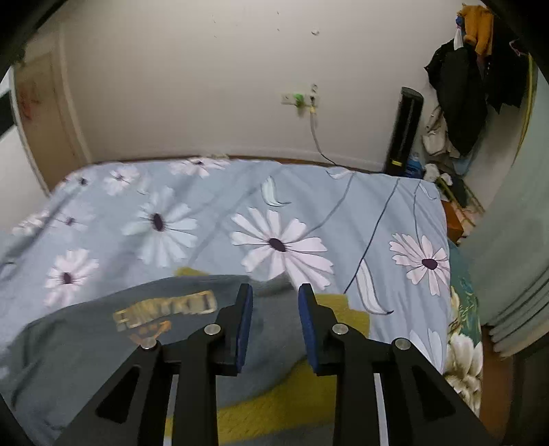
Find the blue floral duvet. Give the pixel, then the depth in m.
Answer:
[308, 213], 0.390 m

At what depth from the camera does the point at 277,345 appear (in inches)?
7.53

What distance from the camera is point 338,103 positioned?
1107 millimetres

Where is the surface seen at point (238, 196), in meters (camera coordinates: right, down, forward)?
(-0.073, -0.079, 0.427)

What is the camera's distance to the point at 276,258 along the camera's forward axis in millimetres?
325

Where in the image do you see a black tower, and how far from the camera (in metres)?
(405, 130), 0.950 metres

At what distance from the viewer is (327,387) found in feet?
0.57

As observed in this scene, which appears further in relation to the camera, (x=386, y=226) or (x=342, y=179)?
(x=342, y=179)

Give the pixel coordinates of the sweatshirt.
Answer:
[102, 336]

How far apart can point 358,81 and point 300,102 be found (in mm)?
406

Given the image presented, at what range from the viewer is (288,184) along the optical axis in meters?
0.44

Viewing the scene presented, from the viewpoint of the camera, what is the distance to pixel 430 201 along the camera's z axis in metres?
0.40

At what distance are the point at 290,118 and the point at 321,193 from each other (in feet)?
3.58

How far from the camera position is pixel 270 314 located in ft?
0.68

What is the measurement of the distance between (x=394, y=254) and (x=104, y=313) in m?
0.46

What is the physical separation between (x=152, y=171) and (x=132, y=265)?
1.105ft

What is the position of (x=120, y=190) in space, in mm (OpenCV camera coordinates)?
(-450, -130, 489)

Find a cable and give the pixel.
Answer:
(312,126)

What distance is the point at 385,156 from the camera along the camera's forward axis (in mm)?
1273

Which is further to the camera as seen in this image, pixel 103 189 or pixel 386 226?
pixel 103 189

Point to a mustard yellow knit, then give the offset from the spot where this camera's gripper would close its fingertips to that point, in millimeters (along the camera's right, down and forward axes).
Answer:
(281, 408), offset (7, 143, 35)

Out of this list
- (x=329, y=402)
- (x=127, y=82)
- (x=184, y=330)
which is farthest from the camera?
(x=127, y=82)
